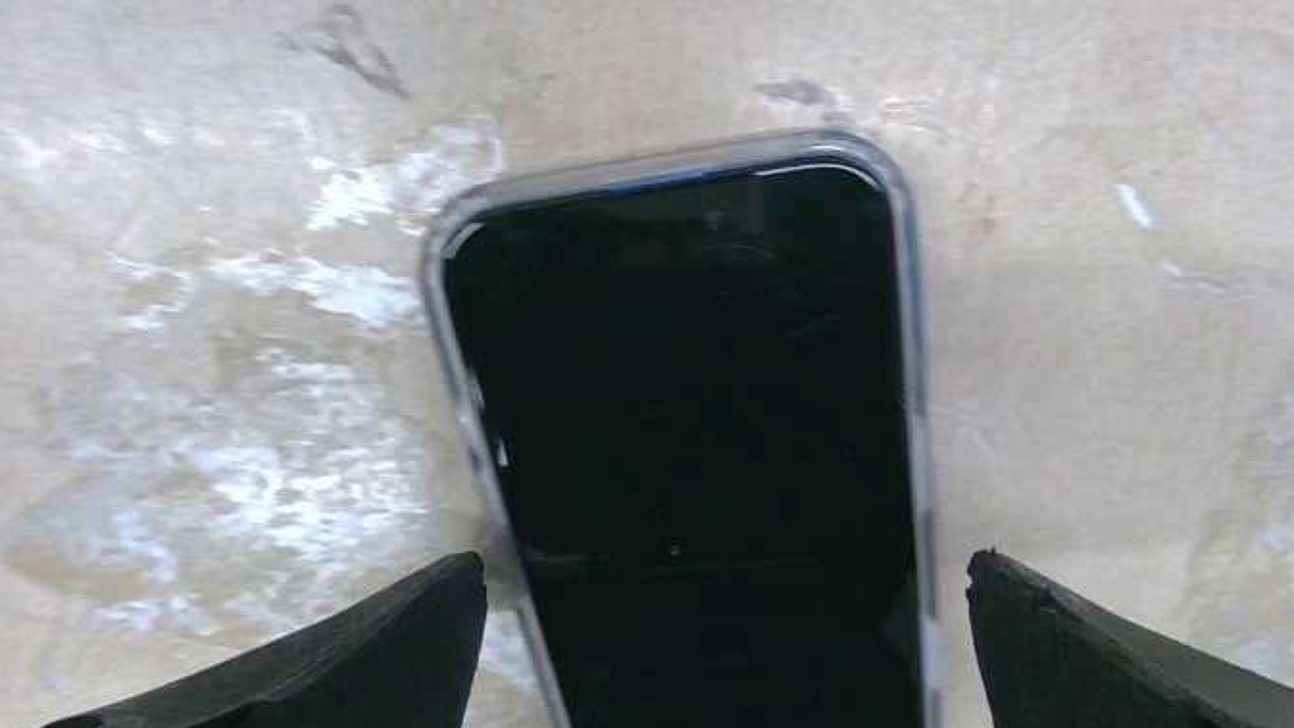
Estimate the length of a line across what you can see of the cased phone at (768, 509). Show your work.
True span ≈ 7.9 cm
Edge pixels: (508, 554), (928, 482)
Span in pixels = √((928 - 508)² + (554 - 482)²) = 426 px
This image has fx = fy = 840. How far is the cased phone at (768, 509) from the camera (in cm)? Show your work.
Depth = focal length × true span / span in pixels = 840 × 7.9 / 426 = 15.6 cm
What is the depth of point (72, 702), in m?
0.158
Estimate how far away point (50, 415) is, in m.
0.136
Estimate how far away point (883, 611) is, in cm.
16.3
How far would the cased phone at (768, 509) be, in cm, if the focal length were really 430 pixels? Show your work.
Depth = focal length × true span / span in pixels = 430 × 7.9 / 426 = 8.0 cm
